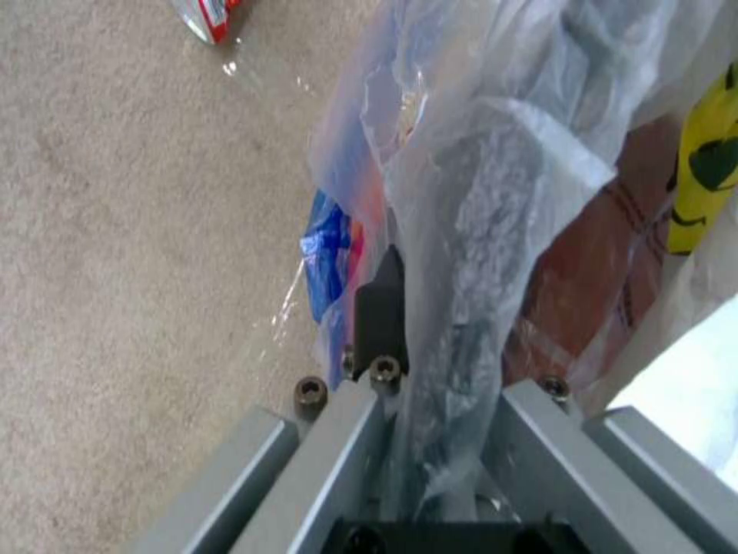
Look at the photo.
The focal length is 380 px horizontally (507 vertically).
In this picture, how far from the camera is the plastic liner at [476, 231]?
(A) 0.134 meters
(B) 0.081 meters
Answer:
B
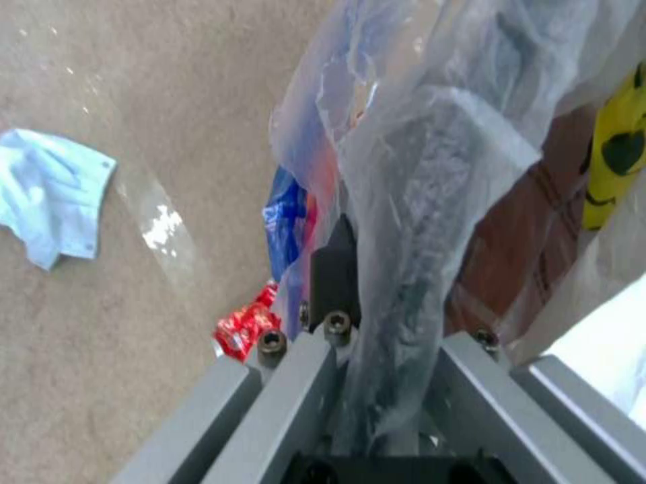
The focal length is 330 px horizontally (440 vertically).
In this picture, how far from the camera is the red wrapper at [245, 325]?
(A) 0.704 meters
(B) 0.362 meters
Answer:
B
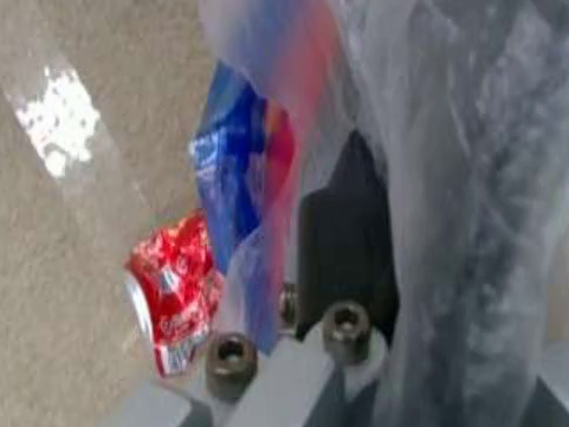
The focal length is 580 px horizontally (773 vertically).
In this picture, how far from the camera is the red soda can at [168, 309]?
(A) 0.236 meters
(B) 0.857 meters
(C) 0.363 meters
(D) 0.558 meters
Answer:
C
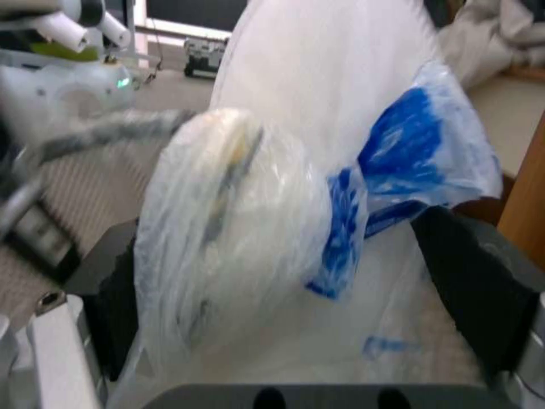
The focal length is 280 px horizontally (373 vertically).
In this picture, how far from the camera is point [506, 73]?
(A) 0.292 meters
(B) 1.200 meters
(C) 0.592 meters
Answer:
C
